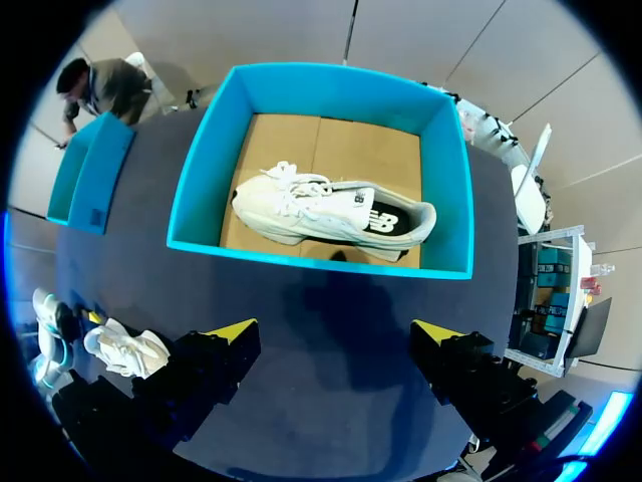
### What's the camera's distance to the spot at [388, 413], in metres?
0.326

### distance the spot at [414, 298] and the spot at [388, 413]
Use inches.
10.0

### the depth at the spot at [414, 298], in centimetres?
35.4

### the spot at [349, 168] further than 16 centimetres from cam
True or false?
true

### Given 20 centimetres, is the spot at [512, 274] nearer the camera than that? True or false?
false

